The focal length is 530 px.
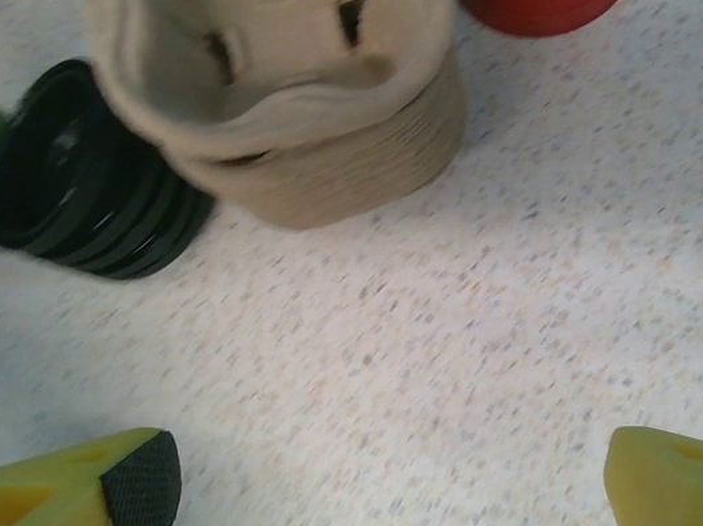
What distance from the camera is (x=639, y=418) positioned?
210 millimetres

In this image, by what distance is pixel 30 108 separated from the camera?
0.823 ft

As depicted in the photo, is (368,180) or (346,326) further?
(346,326)

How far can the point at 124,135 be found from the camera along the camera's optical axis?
0.755ft

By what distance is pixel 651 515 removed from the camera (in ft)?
0.249

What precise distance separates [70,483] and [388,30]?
154 mm

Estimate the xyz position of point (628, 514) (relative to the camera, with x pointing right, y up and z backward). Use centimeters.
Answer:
(4.5, -4.1, -8.3)

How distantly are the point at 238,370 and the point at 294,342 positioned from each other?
3.3 cm

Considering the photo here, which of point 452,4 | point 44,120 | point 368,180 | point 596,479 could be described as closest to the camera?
point 452,4

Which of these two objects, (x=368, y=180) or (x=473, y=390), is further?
(x=473, y=390)

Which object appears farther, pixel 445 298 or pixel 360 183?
pixel 445 298

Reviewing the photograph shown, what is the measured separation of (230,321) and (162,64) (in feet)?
0.470

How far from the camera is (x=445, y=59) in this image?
15.4 centimetres

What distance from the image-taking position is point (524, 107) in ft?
0.806

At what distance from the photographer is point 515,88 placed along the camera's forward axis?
248 mm

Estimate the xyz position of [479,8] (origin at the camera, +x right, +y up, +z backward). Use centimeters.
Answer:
(6.1, 12.2, -24.5)

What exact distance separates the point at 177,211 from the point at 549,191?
0.177m

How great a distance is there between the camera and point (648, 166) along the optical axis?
0.225 metres

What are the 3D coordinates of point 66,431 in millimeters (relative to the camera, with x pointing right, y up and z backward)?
(-154, -91, -290)

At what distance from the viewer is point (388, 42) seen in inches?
6.82

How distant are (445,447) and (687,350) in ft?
0.362

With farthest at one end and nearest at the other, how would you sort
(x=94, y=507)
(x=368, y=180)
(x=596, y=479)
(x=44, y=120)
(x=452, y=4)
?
(x=44, y=120), (x=596, y=479), (x=368, y=180), (x=452, y=4), (x=94, y=507)

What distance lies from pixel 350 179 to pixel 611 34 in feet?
0.518
